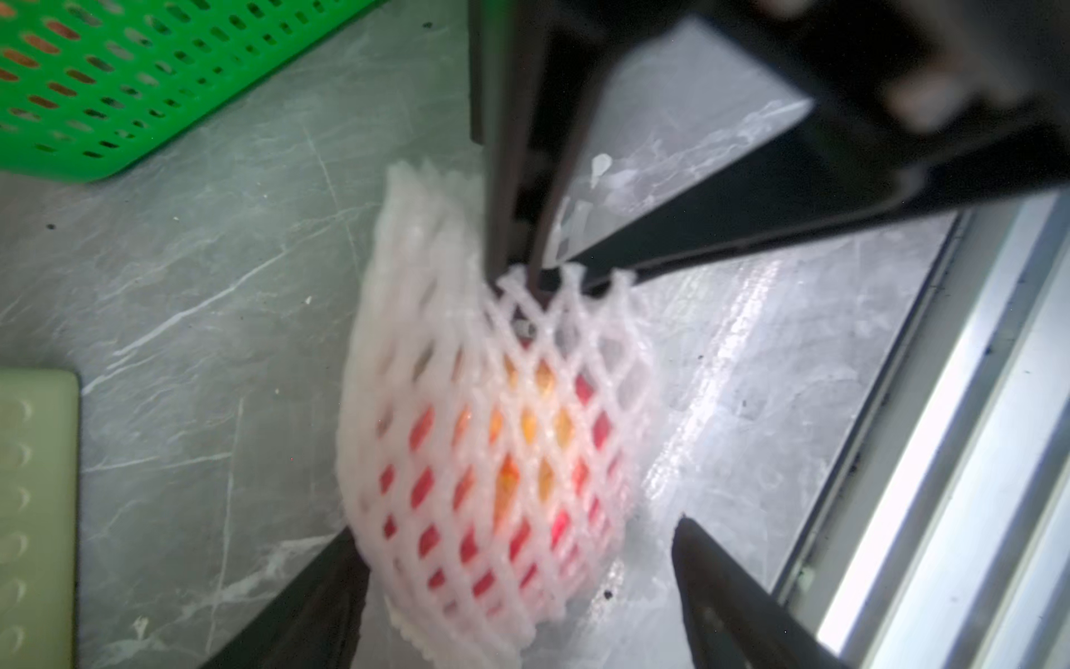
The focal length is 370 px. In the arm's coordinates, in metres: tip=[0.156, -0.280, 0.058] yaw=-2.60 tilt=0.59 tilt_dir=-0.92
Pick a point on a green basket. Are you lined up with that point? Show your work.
Green basket: pixel (113, 73)
Where the gripper would land: (532, 487)
Gap right in the picture ≈ -0.139 m
Gap up in the picture ≈ 0.134 m
Picture right, in the arm's axes = (cos(yaw), sin(yaw)) = (cos(-2.60), sin(-2.60)) = (-0.857, -0.516)
Picture up, in the arm's axes = (-sin(yaw), cos(yaw)) = (0.516, -0.857)
Move = gap right × picture right + gap up × picture up = -0.139 × (-0.857, -0.516) + 0.134 × (0.516, -0.857) = (0.188, -0.043) m
New position = tip + move = (0.156, -0.280) + (0.188, -0.043) = (0.344, -0.323) m
Distance to move = √(0.188² + (-0.043)²) = 0.193 m
Lined up (within 0.02 m)? 0.193 ≥ 0.02, so no
